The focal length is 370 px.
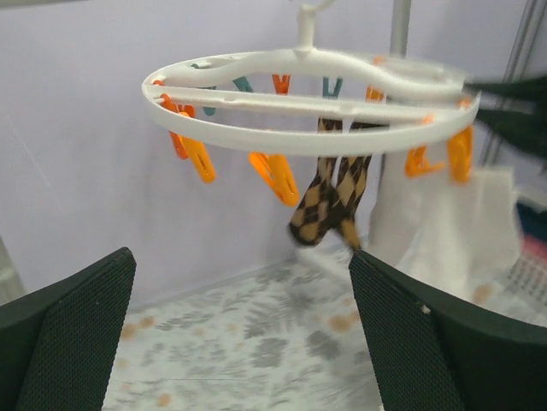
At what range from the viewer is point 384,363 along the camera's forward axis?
0.117 metres

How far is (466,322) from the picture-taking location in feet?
0.265

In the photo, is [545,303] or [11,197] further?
[545,303]

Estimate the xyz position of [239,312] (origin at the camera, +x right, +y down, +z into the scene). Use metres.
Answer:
(-0.065, 0.203, 0.692)

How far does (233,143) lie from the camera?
0.833ft

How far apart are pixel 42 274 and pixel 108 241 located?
12.3 cm

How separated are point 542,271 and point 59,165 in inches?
32.53

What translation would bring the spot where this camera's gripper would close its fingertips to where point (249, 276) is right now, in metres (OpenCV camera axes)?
(-0.040, 0.131, 0.628)

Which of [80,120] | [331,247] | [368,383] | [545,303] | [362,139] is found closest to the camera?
[362,139]

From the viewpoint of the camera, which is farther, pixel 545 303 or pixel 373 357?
pixel 545 303

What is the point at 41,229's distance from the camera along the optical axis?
0.562 meters

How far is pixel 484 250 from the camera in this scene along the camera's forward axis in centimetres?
39.0

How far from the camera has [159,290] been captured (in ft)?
2.354

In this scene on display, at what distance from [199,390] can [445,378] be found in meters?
0.555

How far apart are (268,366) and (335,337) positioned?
0.129 meters

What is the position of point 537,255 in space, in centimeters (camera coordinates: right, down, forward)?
(47.9, 9.1, 69.4)

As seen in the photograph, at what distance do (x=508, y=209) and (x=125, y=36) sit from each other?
511 millimetres

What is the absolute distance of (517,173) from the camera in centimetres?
92.7

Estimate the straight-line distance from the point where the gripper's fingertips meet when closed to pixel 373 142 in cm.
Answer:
15.0

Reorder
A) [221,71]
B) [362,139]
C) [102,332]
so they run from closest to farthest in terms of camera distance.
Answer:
[102,332] → [362,139] → [221,71]

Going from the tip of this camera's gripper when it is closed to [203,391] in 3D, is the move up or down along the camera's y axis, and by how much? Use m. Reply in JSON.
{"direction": "down", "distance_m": 0.266}

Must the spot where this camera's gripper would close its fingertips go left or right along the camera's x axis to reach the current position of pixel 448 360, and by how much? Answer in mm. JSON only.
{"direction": "right", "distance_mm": 50}

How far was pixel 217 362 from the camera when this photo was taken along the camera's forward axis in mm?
599

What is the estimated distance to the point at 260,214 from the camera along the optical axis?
0.741 metres

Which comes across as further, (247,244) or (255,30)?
(247,244)

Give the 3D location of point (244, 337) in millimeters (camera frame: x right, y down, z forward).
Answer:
(-51, 233, 642)
